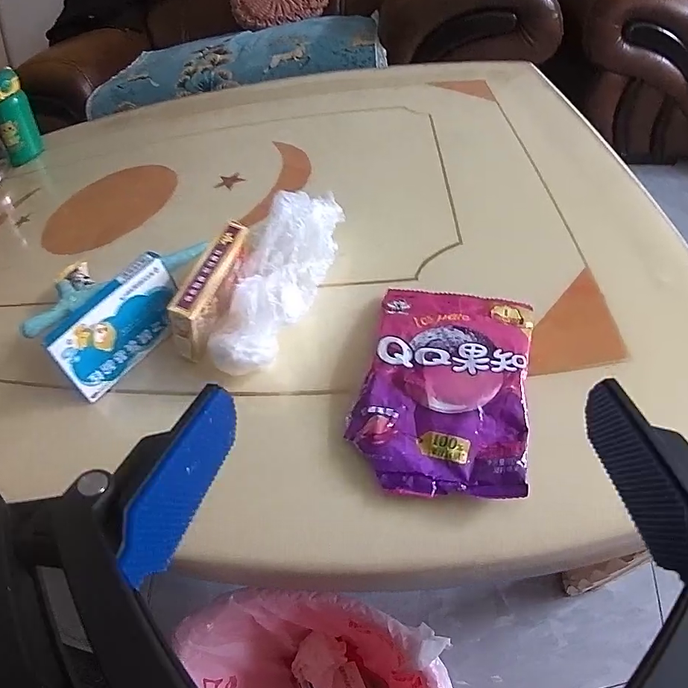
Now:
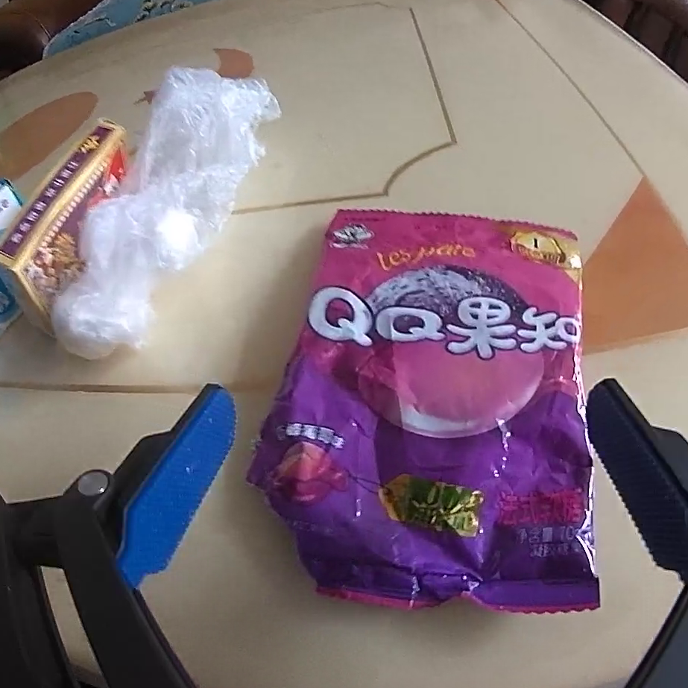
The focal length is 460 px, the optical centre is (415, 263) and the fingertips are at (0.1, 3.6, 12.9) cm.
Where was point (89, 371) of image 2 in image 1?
[232, 383]
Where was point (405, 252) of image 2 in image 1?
[430, 317]
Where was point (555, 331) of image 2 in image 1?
[511, 362]
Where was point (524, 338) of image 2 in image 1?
[493, 365]
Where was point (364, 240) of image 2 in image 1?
[405, 309]
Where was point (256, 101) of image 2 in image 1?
[334, 215]
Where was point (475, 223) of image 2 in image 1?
[471, 300]
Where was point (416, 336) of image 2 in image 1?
[436, 363]
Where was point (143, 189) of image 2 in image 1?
[267, 271]
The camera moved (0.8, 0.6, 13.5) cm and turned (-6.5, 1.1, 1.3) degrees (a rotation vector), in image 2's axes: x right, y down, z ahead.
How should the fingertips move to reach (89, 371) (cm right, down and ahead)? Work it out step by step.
Match in image 1: (232, 383)
Lens distortion: too large to triangulate
Depth by eye ≈ 15.9 cm
Right of the camera ≈ -14.2 cm
Down from the camera ≈ 4.7 cm
Offset = (right, down, depth) − fingertips = (-14.2, 4.7, 15.9) − (0.1, 3.6, 12.9) = (-14.3, 1.1, 3.0) cm
Between the fingers? no
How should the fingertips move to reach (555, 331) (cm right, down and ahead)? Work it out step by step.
Match in image 1: (511, 362)
Lens distortion: small
With the camera's turn undone = (511, 362) rotated by (6.5, -1.1, -1.3) degrees = (502, 306)
Shift in x = 502 − 555 = -53 px
Pixels from centre = 502 − 415 = 87 px
Depth = (focal length × move right − pixels from centre × move ahead) ÷ shift = (460 × 0.8 − 87 × 13.5) ÷ (-53) = (368 − 1174.5) ÷ (-53) = -806.5 ÷ (-53) = 15.2 cm
Right of the camera ≈ 4.8 cm
Down from the camera ≈ 2.3 cm
Offset = (right, down, depth) − fingertips = (4.8, 2.3, 15.2) − (0.1, 3.6, 12.9) = (4.7, -1.3, 2.3) cm
Between the fingers? no
